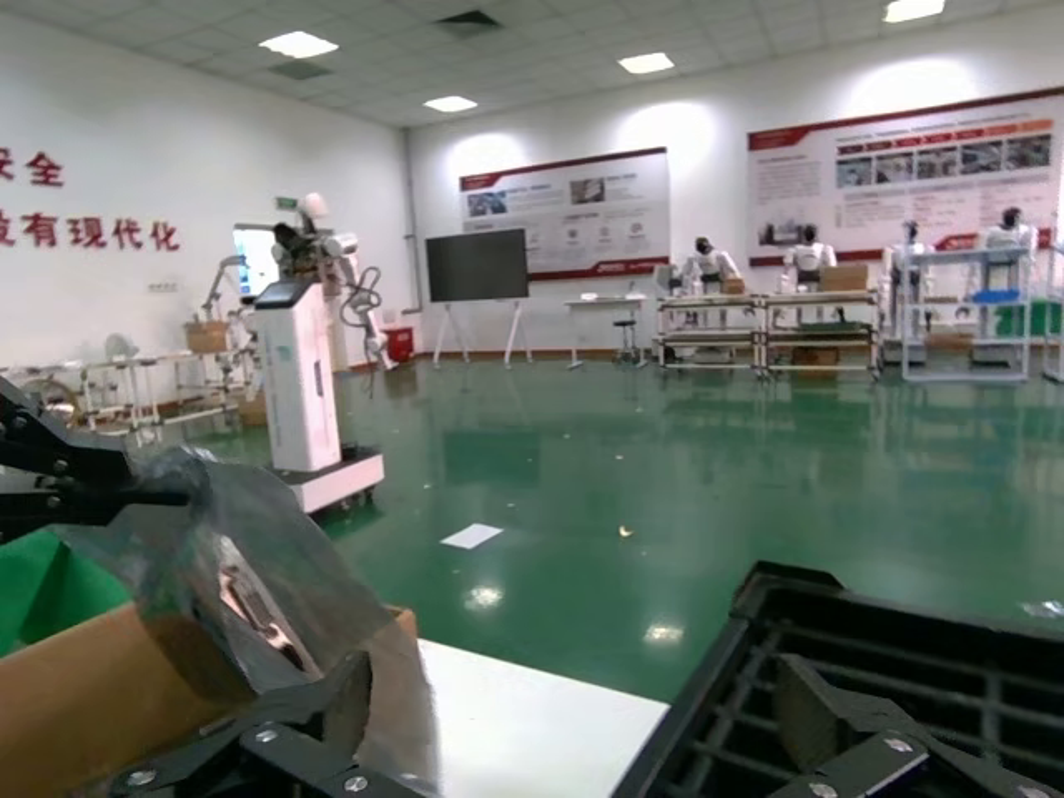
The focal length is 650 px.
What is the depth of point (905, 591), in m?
2.202
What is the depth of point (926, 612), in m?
0.465
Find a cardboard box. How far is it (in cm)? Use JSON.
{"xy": [843, 278], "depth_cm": 547.7}
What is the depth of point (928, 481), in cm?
319.0
